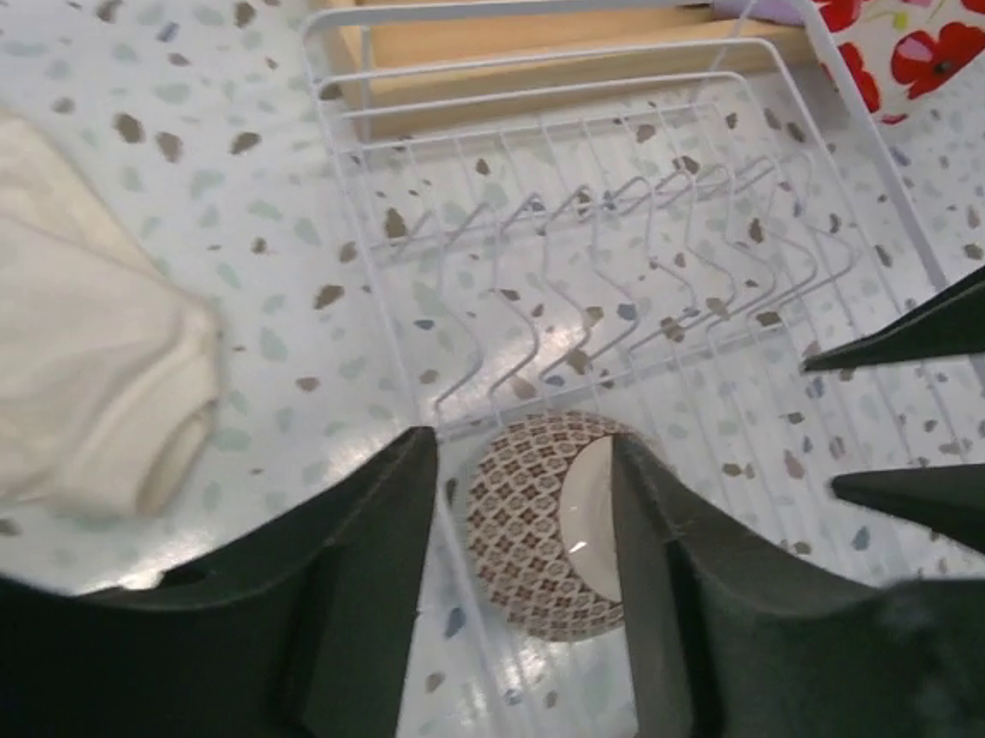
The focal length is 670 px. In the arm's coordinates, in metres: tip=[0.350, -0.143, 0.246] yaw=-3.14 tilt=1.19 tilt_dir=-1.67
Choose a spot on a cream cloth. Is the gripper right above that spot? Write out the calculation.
Cream cloth: at (108, 351)
Where the gripper would land: (425, 515)
Gap right in the image ~ -0.155 m
Gap up in the image ~ 0.068 m
Image right, in the arm's axes = (cos(yaw), sin(yaw)) = (cos(-3.14), sin(-3.14)) = (-1.000, -0.002)
Image up, in the arm's axes = (-sin(yaw), cos(yaw)) = (0.002, -1.000)
Move = gap right * image right + gap up * image up = -0.155 * (-1.000, -0.002) + 0.068 * (0.002, -1.000) = (0.155, -0.068) m
Target = tip + move = (0.350, -0.143) + (0.155, -0.068) = (0.505, -0.211) m
Length of the move = sqrt(0.155**2 + (-0.068)**2) = 0.169 m
Lined up (within 0.02 m)? 0.169 >= 0.02, so no
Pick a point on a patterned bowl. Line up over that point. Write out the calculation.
Patterned bowl: at (538, 511)
Where the gripper would land: (425, 515)
Gap right in the image ~ 0.040 m
Gap up in the image ~ -0.004 m
Image right, in the arm's axes = (cos(yaw), sin(yaw)) = (cos(-3.14), sin(-3.14)) = (-1.000, -0.002)
Image up, in the arm's axes = (-sin(yaw), cos(yaw)) = (0.002, -1.000)
Move = gap right * image right + gap up * image up = 0.040 * (-1.000, -0.002) + (-0.004) * (0.002, -1.000) = (-0.040, 0.004) m
Target = tip + move = (0.350, -0.143) + (-0.040, 0.004) = (0.310, -0.139) m
Length of the move = sqrt((-0.040)**2 + 0.004**2) = 0.040 m
Lined up before moving (within 0.02 m)? 0.040 >= 0.02, so no
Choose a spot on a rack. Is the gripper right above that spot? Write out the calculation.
Rack: at (638, 259)
Where the gripper would land: (425, 515)
Gap right in the image ~ 0.131 m
Gap up in the image ~ 0.170 m
Image right, in the arm's axes = (cos(yaw), sin(yaw)) = (cos(-3.14), sin(-3.14)) = (-1.000, -0.002)
Image up, in the arm's axes = (-sin(yaw), cos(yaw)) = (0.002, -1.000)
Move = gap right * image right + gap up * image up = 0.131 * (-1.000, -0.002) + 0.170 * (0.002, -1.000) = (-0.131, -0.170) m
Target = tip + move = (0.350, -0.143) + (-0.131, -0.170) = (0.219, -0.313) m
Length of the move = sqrt((-0.131)**2 + (-0.170)**2) = 0.215 m
Lined up (within 0.02 m)? 0.215 >= 0.02, so no
